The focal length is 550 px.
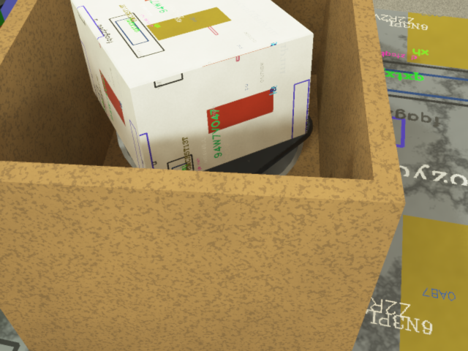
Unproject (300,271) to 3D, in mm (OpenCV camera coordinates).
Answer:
(31, 45, 257)

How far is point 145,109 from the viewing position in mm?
244

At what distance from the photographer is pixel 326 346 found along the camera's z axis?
31.5cm

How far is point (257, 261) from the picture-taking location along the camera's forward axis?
0.25m

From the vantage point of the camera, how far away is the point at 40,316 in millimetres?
314

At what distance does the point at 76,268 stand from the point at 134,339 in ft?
0.26

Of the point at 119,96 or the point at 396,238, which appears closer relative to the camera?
the point at 119,96

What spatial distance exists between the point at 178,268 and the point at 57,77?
0.526 ft

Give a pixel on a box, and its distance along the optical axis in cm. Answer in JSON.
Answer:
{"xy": [197, 77], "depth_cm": 24.7}

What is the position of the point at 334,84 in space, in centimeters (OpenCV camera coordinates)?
(6.9, -6.2, 37.5)

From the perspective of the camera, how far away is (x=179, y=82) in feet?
0.80

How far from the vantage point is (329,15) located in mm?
434

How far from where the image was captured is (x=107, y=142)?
463mm

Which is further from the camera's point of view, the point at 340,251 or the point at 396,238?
the point at 396,238

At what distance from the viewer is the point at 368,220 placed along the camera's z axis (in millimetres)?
224

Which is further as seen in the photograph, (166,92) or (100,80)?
(100,80)

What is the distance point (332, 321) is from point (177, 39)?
0.17 meters

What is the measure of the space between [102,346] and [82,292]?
6.8cm
